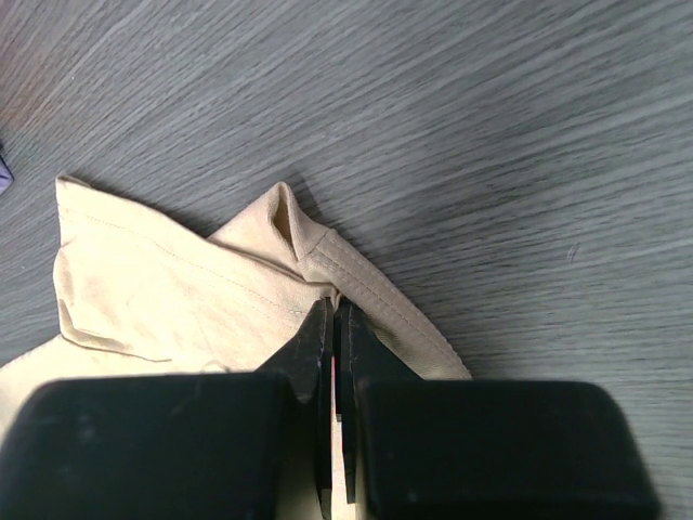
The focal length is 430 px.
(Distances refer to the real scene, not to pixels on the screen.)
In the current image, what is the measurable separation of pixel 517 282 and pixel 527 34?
6.4 centimetres

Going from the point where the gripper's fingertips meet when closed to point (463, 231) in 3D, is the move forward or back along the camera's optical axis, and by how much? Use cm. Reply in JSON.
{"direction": "back", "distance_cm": 2.5}

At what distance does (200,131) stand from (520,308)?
128mm

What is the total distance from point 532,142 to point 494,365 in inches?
2.75

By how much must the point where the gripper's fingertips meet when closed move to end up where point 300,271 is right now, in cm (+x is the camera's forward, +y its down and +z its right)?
(0.1, -1.4, -1.4)

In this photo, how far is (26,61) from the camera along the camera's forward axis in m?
0.194

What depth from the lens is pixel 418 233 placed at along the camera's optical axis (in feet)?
0.432

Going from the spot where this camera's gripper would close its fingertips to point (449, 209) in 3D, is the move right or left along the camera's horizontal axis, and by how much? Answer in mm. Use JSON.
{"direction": "right", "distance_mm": 32}

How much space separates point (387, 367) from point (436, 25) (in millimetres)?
86

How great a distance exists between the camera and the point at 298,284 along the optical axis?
153mm

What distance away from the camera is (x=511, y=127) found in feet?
0.354

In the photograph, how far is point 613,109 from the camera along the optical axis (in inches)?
3.79

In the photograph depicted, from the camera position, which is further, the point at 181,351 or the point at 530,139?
the point at 181,351

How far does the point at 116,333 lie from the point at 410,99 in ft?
0.636

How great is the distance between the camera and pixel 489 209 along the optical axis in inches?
4.66

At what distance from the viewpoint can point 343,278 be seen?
0.141m

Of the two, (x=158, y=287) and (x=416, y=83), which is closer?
(x=416, y=83)

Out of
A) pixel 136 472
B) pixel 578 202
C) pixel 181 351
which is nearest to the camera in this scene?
pixel 136 472

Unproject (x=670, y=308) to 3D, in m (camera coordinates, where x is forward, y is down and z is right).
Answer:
(0.106, 0.012, 0.081)

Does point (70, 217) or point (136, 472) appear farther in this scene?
point (70, 217)

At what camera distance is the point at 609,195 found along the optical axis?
103 millimetres

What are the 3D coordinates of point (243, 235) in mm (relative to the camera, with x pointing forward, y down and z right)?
(158, -9, -39)

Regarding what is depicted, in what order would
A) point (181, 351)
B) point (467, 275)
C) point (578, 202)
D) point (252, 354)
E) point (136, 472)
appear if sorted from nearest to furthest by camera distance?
point (136, 472) → point (578, 202) → point (467, 275) → point (252, 354) → point (181, 351)

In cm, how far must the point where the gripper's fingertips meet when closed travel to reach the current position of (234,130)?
7.4

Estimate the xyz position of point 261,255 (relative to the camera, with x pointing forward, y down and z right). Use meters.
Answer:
(0.158, -0.002, -0.032)

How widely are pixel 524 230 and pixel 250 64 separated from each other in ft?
0.329

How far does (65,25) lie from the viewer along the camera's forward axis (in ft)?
0.567
